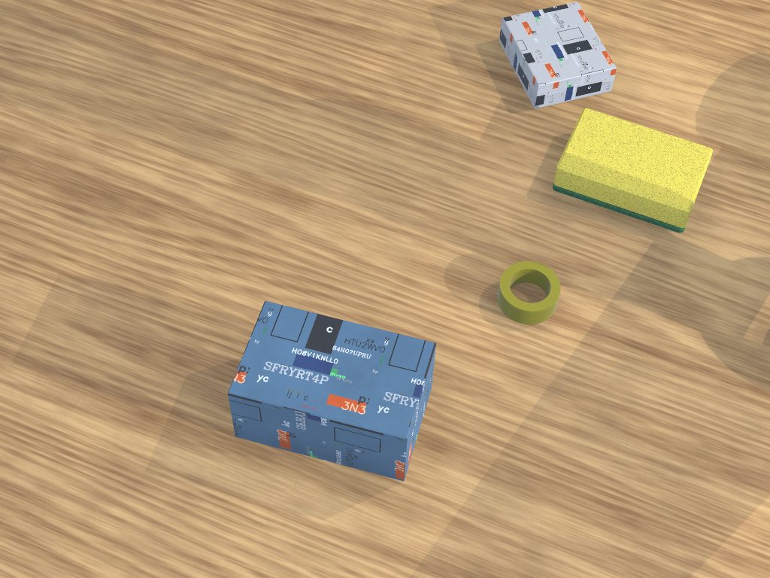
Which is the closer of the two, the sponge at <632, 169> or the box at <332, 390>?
The box

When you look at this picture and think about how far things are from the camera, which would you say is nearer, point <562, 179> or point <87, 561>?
Point <87, 561>

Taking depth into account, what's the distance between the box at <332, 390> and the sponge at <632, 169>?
333 millimeters

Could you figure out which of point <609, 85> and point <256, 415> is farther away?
Point <609, 85>

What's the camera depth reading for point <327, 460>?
879 millimeters

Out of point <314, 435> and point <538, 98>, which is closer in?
Point <314, 435>

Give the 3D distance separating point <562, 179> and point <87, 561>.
479 millimeters

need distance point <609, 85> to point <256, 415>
457 millimeters

